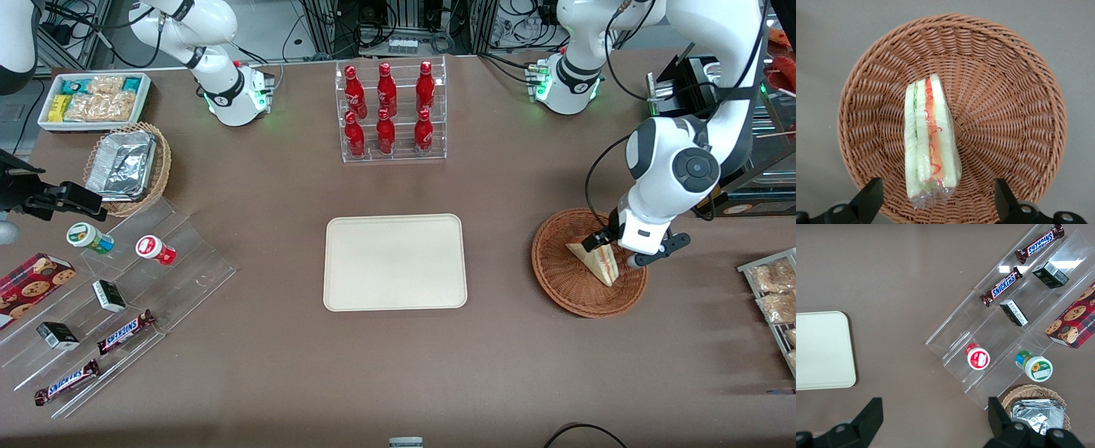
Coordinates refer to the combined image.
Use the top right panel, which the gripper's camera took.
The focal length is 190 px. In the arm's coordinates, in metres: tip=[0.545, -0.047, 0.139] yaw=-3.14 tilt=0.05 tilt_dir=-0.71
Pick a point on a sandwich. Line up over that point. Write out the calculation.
Sandwich: pixel (929, 142)
Where the gripper would land: (942, 173)
Offset right in the picture ≈ -0.015 m
Offset up in the picture ≈ 0.024 m
Picture right, in the arm's axes = (cos(yaw), sin(yaw)) = (cos(-3.14), sin(-3.14)) = (-1.000, -0.002)
Picture up, in the arm's axes = (-sin(yaw), cos(yaw)) = (0.002, -1.000)
Move = offset right × picture right + offset up × picture up = -0.015 × (-1.000, -0.002) + 0.024 × (0.002, -1.000) = (0.015, -0.024) m
Goal = tip + move = (0.545, -0.047) + (0.015, -0.024) = (0.560, -0.071) m
Length of the move = √(0.015² + (-0.024)²) = 0.028 m
Lined up before moving (within 0.02 m)? 0.028 ≥ 0.02, so no
